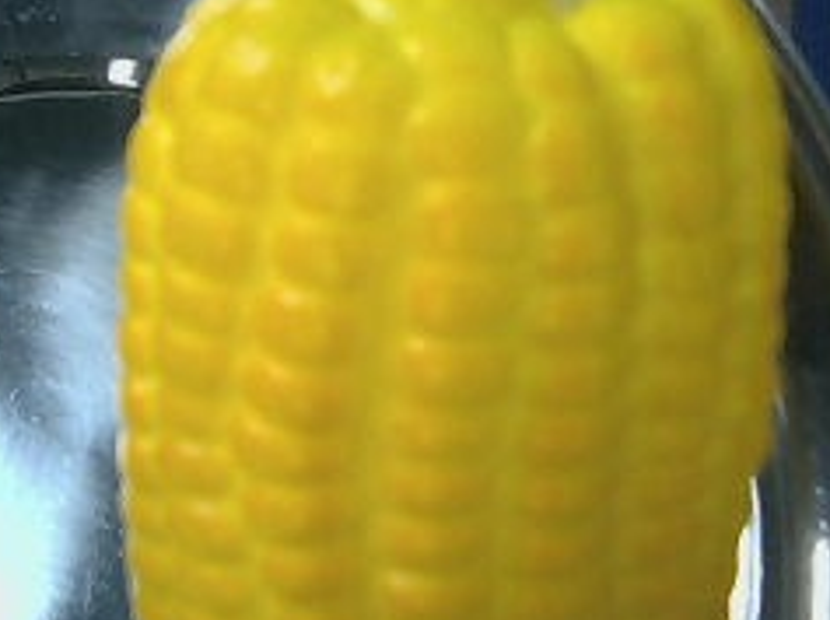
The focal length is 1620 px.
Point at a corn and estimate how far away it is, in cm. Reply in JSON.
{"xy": [460, 215], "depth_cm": 10.0}
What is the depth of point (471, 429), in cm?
10.3
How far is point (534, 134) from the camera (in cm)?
10.1
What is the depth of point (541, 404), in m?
0.10
